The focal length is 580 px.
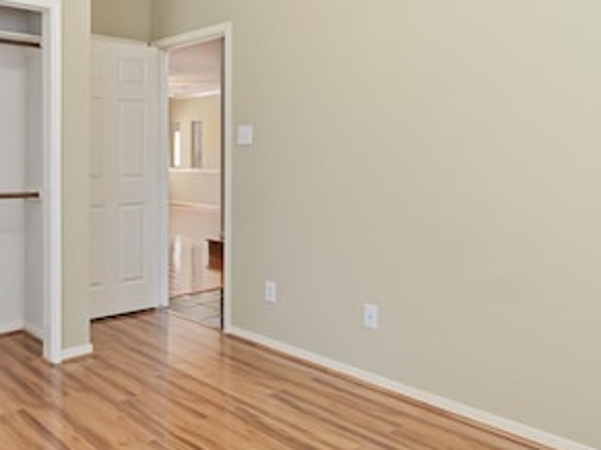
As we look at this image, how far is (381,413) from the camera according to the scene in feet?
9.80

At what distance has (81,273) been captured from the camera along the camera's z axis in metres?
3.41

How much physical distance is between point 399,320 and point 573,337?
0.80 metres

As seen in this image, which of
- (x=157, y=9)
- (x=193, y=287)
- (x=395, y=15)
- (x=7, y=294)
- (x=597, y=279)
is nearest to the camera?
(x=597, y=279)

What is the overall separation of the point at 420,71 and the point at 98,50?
2.29m

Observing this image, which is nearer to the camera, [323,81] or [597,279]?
[597,279]

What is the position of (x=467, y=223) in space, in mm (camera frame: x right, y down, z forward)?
(754, -19, 2942)

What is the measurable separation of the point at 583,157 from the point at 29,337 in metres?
3.29

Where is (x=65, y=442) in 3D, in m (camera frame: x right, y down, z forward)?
(-1.02, 0.93, 2.40)

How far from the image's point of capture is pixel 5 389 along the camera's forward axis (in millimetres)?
2868

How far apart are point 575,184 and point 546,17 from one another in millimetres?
715

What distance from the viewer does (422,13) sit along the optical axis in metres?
2.99

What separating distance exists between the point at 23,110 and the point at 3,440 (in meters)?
2.20

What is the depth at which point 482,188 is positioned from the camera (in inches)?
113

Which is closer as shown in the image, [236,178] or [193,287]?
[236,178]

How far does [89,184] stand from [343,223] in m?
1.67

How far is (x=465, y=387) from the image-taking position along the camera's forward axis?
301 centimetres

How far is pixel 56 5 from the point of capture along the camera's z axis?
3080 mm

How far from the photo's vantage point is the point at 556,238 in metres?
2.69

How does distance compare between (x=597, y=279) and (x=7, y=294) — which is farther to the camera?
(x=7, y=294)

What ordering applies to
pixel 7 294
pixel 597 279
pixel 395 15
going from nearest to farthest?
pixel 597 279 < pixel 395 15 < pixel 7 294

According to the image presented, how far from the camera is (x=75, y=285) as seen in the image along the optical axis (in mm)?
3379

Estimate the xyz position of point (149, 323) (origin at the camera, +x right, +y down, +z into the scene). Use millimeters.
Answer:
(-1130, 717, 4179)
